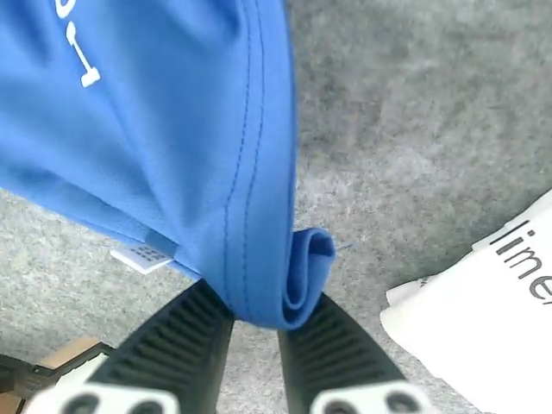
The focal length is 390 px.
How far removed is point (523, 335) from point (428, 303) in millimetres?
54

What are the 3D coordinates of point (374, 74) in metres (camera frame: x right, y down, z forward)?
(0.037, -0.055, 0.160)

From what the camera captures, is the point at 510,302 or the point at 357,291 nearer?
the point at 510,302

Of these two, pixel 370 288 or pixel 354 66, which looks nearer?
pixel 354 66

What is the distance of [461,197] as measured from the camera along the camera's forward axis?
185 millimetres

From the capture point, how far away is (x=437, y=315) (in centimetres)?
19.2

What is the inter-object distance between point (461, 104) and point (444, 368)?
13.5 cm

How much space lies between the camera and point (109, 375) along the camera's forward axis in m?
0.079

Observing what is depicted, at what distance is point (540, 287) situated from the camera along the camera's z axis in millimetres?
182

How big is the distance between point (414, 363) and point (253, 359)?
10.2 centimetres

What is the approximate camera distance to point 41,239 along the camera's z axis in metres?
0.217

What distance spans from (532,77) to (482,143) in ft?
0.102

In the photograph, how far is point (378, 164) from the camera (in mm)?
180

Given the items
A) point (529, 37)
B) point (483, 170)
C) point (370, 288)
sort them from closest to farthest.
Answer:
1. point (529, 37)
2. point (483, 170)
3. point (370, 288)

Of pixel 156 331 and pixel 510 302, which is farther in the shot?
pixel 510 302

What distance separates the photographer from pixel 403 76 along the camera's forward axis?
16.0cm

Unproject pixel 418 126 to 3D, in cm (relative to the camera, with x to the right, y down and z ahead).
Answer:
(5.8, -3.5, 16.9)

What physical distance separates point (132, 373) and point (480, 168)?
0.163 meters

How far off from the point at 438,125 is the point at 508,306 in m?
0.095

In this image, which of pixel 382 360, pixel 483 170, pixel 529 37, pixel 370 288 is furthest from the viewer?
pixel 370 288

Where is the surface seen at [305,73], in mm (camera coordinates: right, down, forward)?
(9, -56, 162)

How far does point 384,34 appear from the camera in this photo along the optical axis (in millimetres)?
153

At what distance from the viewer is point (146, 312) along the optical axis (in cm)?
23.6
